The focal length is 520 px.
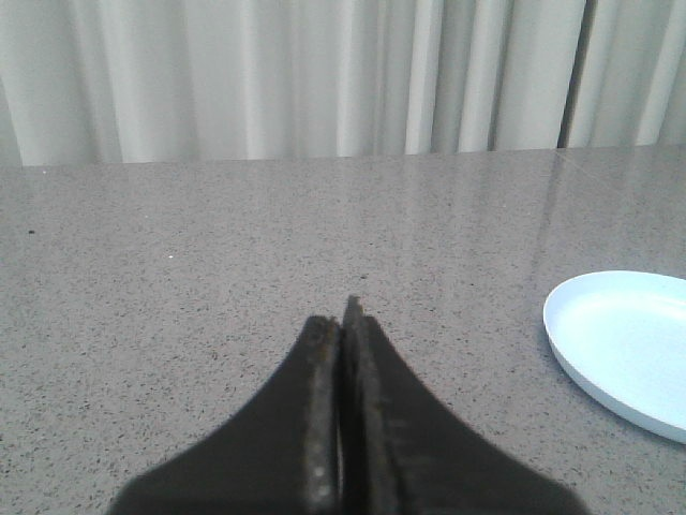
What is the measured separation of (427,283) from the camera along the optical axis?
0.47 m

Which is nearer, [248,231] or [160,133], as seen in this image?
[248,231]

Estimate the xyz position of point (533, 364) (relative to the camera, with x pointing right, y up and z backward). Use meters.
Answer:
(0.137, -0.094, -0.382)

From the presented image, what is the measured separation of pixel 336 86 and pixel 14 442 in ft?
1.91

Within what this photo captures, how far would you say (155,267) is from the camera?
499mm

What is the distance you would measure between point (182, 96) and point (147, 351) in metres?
0.45

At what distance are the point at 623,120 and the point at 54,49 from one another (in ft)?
2.75

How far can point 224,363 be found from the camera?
1.246ft

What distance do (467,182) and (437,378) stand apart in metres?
0.38

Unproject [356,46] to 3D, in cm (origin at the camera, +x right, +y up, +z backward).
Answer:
(1.7, 25.5, -71.9)

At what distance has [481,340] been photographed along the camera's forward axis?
40.5 cm

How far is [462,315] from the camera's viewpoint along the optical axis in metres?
0.43

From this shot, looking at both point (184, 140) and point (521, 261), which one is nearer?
point (521, 261)

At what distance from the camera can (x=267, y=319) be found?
1.400ft

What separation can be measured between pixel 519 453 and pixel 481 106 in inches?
22.97

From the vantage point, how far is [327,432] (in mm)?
74

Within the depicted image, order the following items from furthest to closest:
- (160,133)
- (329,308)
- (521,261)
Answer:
(160,133)
(521,261)
(329,308)

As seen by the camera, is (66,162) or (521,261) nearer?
(521,261)

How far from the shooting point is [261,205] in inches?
24.75

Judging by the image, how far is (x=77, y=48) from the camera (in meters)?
0.70

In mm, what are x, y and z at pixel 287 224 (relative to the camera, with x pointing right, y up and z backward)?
(-62, 10, -582)

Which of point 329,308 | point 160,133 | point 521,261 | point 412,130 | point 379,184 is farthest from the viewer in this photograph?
point 412,130

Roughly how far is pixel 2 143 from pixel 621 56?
903 mm
